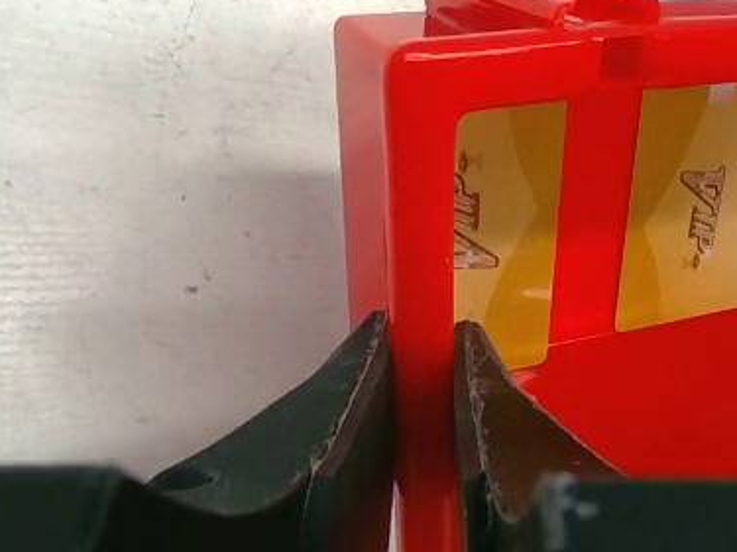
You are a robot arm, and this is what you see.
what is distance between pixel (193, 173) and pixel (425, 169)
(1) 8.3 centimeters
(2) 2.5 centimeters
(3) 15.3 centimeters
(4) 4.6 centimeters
(3)
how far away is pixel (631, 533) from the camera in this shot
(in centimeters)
3.1 centimeters.
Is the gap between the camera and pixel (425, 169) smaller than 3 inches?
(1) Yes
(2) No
(2)
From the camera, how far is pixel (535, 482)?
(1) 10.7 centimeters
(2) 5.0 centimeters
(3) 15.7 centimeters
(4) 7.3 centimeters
(4)
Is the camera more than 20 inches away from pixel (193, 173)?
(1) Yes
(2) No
(2)
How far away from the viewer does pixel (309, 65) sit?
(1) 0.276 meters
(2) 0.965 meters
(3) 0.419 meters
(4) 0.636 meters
(1)
